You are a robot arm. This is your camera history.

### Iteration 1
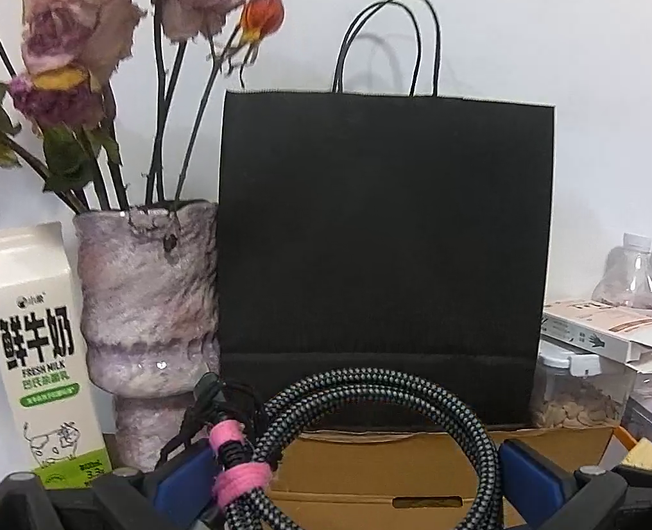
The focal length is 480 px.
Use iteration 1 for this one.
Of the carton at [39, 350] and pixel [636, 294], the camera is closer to the carton at [39, 350].

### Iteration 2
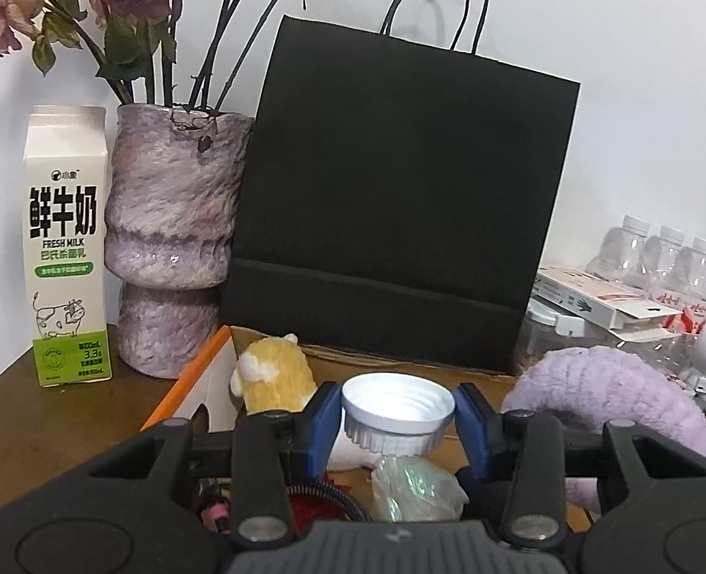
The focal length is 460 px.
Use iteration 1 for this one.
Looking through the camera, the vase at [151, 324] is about 0.337 meters away.

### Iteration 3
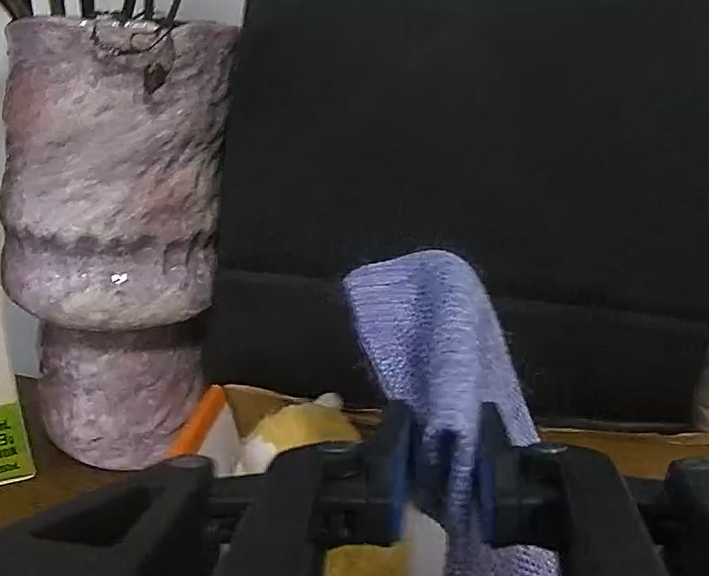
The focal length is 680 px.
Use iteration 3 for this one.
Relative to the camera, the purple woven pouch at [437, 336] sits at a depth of 0.161 meters.
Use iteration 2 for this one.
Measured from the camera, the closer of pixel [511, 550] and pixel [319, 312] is pixel [511, 550].
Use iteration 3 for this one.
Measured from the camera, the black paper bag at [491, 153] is 0.293 meters away.
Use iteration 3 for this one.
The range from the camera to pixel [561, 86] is 0.280 meters.
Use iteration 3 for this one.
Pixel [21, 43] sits 0.271 meters from the camera.
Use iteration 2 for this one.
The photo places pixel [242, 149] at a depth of 0.353 meters.
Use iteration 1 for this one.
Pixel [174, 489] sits 0.106 meters from the camera.
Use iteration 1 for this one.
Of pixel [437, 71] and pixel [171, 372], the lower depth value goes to pixel [171, 372].
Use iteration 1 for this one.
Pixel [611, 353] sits 0.334 meters from the camera.
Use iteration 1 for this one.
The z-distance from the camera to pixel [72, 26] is 0.221 meters.
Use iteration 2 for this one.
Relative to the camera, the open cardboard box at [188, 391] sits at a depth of 0.280 meters.
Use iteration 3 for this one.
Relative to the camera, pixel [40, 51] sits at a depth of 0.266 meters.
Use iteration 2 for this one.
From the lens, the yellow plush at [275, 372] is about 0.314 meters away.
